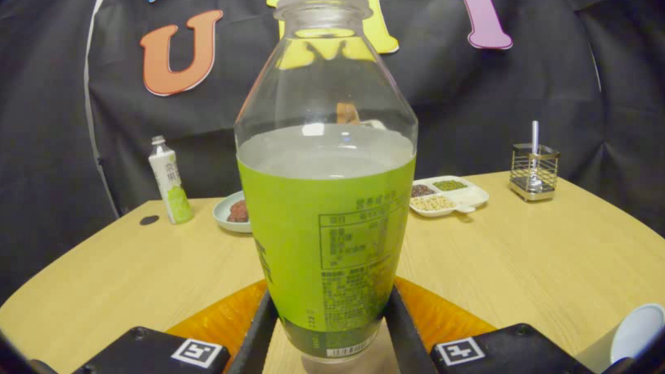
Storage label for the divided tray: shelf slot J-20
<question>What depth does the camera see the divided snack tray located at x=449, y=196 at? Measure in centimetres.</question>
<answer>45.5 cm</answer>
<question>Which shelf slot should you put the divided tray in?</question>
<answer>Slot J-20</answer>
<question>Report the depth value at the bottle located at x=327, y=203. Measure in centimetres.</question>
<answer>7.7 cm</answer>
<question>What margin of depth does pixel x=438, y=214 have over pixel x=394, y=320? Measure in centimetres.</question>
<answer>30.5 cm</answer>
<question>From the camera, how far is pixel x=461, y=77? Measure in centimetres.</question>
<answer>59.2 cm</answer>
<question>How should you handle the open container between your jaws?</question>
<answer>Keep it upright and grip it gently so the liquid doesn't spill out of the top.</answer>
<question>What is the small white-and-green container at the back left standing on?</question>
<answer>It is standing on the light wooden table.</answer>
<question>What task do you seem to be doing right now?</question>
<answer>Gripping and moving a bottle</answer>
